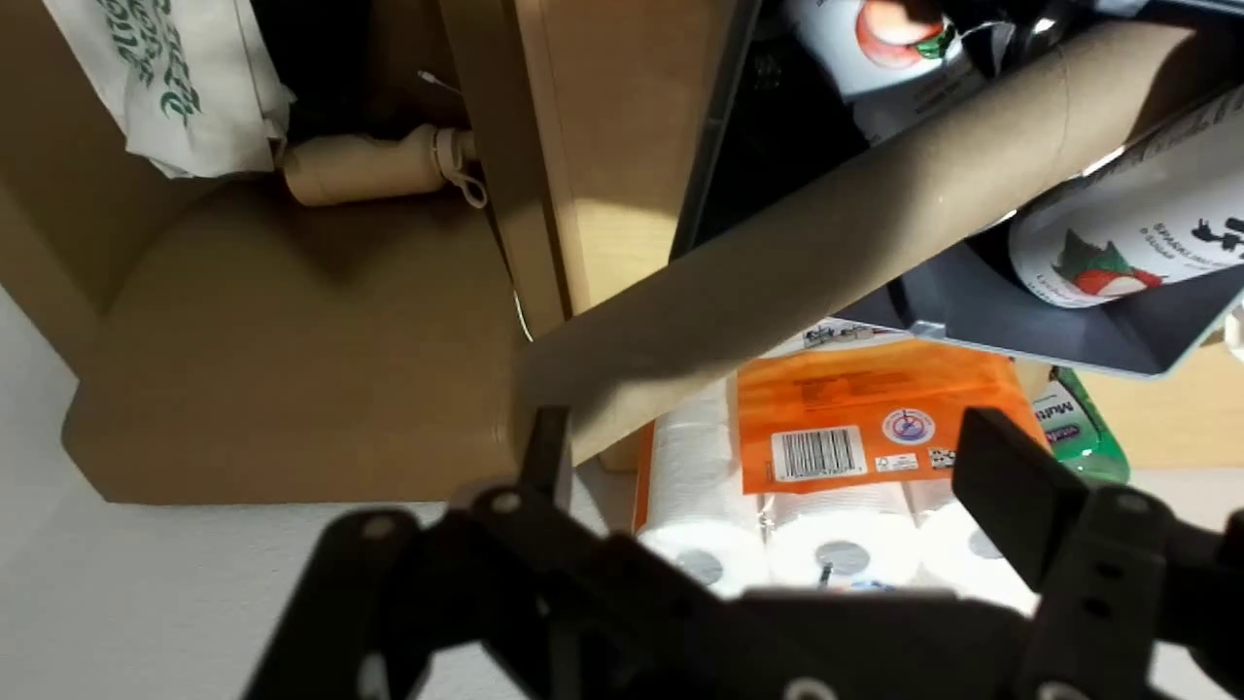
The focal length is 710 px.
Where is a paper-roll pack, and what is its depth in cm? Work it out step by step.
Location: (697, 518)
Endpoints: (637, 512), (740, 485)
Size in pixels = sqrt((740 - 637)^2 + (512 - 485)^2) = 106 px
Physical size: about 8.4 cm
Distance = focal length * physical size / size in pixels = 710 * 8.4 / 106 = 56.3 cm
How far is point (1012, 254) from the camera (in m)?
0.331
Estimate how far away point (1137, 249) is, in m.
0.268
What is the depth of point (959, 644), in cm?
8.7
